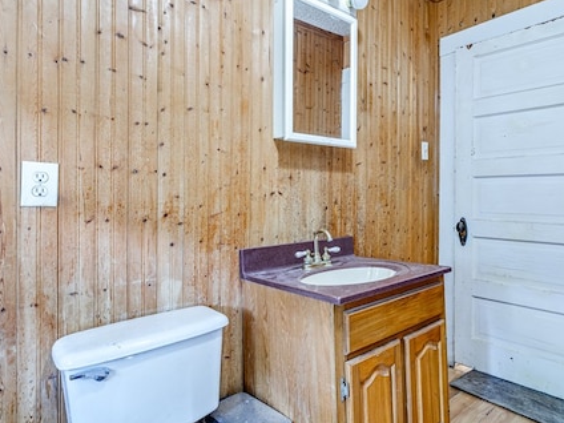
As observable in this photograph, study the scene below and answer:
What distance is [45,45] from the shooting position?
1.22 m

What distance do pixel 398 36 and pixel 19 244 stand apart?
2.01m

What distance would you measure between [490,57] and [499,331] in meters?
1.59

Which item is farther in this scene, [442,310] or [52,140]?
[442,310]

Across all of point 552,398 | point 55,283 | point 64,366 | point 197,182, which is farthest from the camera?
point 552,398

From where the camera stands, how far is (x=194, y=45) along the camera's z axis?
1477 mm

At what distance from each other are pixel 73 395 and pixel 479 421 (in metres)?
1.73

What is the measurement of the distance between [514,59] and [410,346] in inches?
66.0

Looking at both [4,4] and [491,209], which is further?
[491,209]

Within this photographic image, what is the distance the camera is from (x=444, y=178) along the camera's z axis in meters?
2.39

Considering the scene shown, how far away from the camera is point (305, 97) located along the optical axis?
68.1 inches

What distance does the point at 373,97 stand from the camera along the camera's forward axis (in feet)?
6.77

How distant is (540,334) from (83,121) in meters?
2.30

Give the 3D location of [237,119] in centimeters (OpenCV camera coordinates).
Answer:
(-17, -37, 158)

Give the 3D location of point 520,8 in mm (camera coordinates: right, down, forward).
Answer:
(1309, -1114, 1988)

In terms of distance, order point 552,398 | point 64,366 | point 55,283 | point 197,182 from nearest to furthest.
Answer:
1. point 64,366
2. point 55,283
3. point 197,182
4. point 552,398

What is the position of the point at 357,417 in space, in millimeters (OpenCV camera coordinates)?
(242, 645, 1252)

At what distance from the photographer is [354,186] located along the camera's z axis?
199cm

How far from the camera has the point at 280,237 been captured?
1724 mm

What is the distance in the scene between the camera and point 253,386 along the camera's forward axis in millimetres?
1553

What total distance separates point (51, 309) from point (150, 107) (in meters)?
0.69

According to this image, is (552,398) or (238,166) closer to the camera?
(238,166)

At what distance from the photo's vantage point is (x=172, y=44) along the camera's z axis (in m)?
1.43
